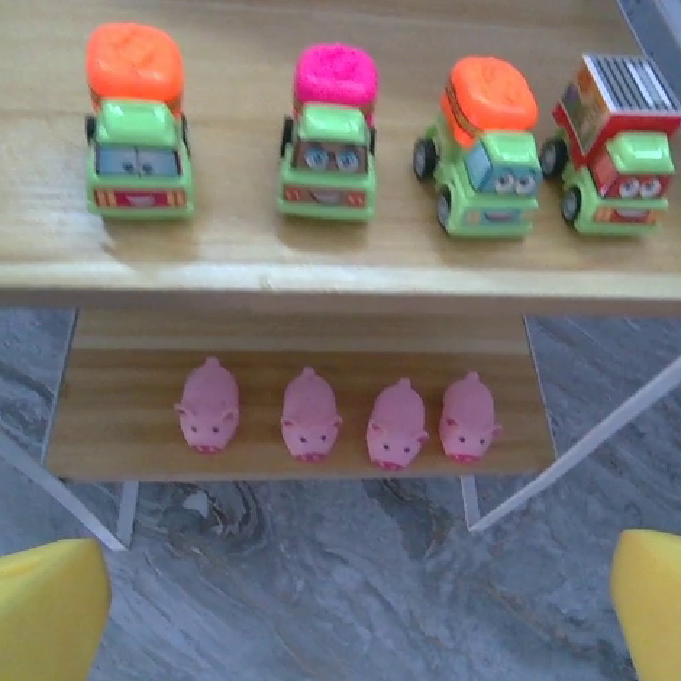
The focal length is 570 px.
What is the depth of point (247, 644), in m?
0.412
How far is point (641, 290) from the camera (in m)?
0.182
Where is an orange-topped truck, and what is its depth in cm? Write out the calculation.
Pixel: (478, 155)
Opposite edges: (478, 57), (478, 236)
Span in the image = 236 − 57 = 179 px
Actual span ≈ 5.5 cm
Depth = focal length × actual span ÷ span in the image = 570 × 5.5 ÷ 179 = 17.5 cm
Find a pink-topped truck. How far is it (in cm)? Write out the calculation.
Pixel: (328, 177)
Opposite edges: (325, 219), (335, 44)
Span in the image = √((335 − 325)² + (219 − 44)²) = 175 px
Actual span ≈ 5.4 cm
Depth = focal length × actual span ÷ span in the image = 570 × 5.4 ÷ 175 = 17.6 cm
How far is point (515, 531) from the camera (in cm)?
47.6
